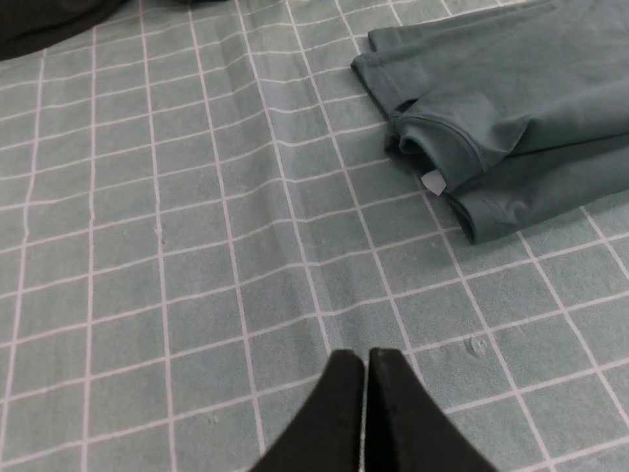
From the look of it, the spot at (346,67) is 516 mm from the camera.
The z-distance from the camera to the spot at (205,248) is 412 mm.
The spot at (154,428) and the spot at (181,242) differ in depth, and the closer of them is the spot at (154,428).
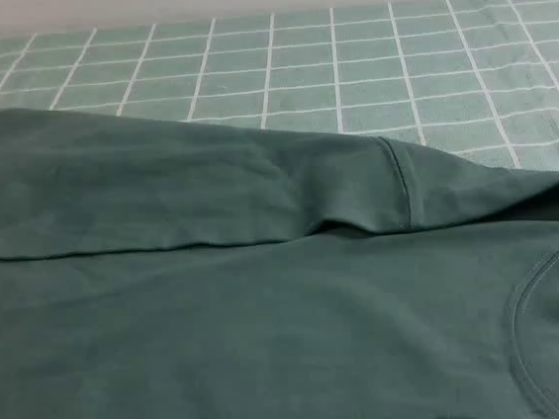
From the look of it, the spot at (233,9) is 770 mm from the camera.
The z-distance from the camera to the spot at (195,186) is 496 mm.
The spot at (480,28) and the spot at (19,161) differ in depth, and the closer of them is the spot at (19,161).
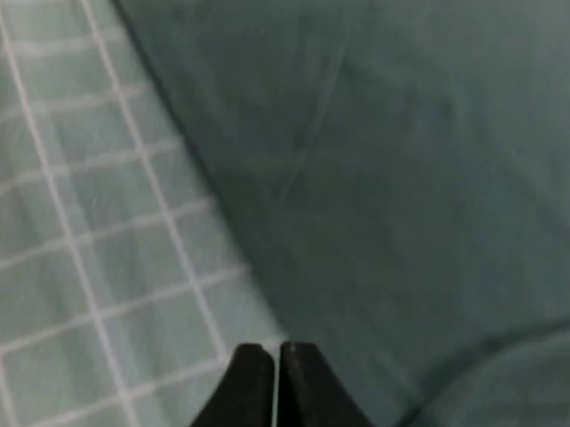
From the look of it, the spot at (458,182) is 367 mm from the camera.
The z-distance from the camera to the spot at (388,81) is 394 mm.
The spot at (352,366) and the spot at (308,173) differ in depth, and the closer of them is the spot at (352,366).
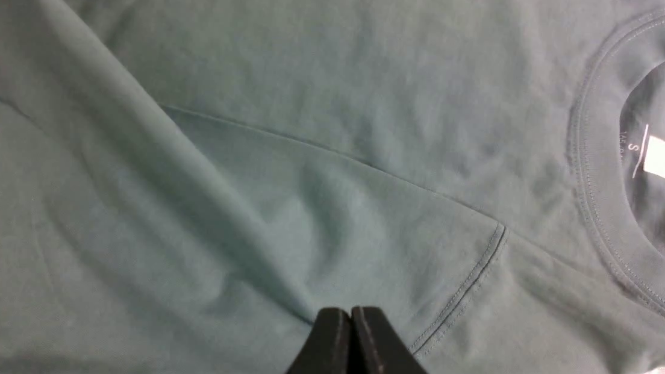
From the look of it, the spot at (327,223) is 269 mm from the camera.
The z-distance from the camera to the spot at (572,14) is 310 mm.
